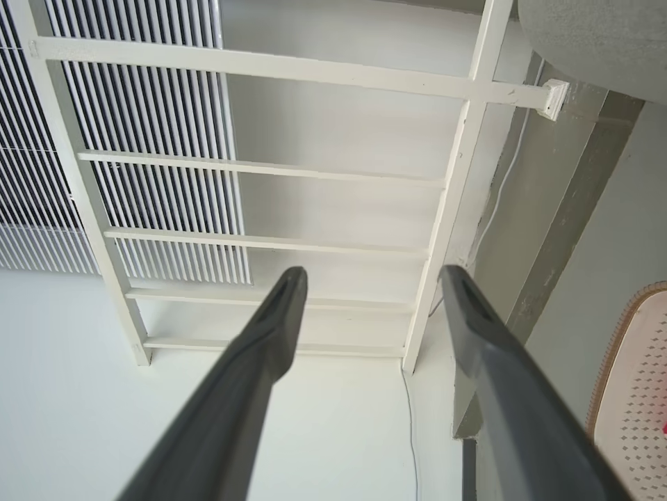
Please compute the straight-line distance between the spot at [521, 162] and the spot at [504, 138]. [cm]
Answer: 15.0 centimetres
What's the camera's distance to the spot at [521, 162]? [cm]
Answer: Looks like 76.3 centimetres.
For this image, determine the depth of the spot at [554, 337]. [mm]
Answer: About 708 millimetres.
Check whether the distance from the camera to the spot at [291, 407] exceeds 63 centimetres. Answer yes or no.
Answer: yes
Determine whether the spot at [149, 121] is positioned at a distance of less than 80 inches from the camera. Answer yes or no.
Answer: yes
